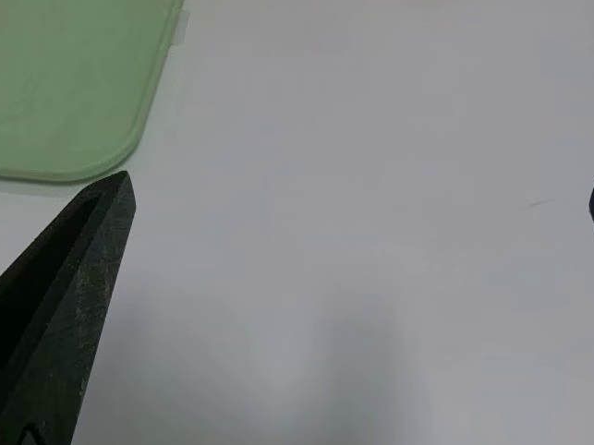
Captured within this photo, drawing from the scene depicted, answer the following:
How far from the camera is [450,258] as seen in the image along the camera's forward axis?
10.85 inches

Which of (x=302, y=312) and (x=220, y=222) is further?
(x=220, y=222)

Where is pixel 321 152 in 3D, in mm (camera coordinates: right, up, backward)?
(13, 36, -306)

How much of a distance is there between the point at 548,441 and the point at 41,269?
212mm

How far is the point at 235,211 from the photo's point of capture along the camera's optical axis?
0.283 metres

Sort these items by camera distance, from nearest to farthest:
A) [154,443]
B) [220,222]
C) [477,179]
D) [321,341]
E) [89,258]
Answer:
[89,258] < [154,443] < [321,341] < [220,222] < [477,179]

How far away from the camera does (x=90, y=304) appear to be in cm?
9.7

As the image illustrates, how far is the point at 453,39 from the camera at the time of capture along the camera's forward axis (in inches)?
14.15

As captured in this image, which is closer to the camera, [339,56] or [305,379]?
[305,379]

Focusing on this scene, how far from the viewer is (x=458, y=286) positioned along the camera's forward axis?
268 mm

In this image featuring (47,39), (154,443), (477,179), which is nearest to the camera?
(154,443)

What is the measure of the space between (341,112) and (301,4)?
93 mm

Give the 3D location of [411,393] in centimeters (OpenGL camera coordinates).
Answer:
(4.6, -6.9, -24.0)

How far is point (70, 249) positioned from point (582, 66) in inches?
13.51

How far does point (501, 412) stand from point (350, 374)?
2.43 inches

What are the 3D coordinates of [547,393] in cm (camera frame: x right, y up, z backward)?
(10.2, -7.0, -24.2)

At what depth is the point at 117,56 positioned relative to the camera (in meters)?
0.333

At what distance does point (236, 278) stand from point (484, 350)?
0.111m

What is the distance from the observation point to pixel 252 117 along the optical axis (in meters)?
0.316

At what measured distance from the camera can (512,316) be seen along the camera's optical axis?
0.261m

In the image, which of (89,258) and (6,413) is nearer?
(6,413)

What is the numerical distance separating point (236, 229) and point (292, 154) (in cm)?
5.2

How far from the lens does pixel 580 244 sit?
283mm
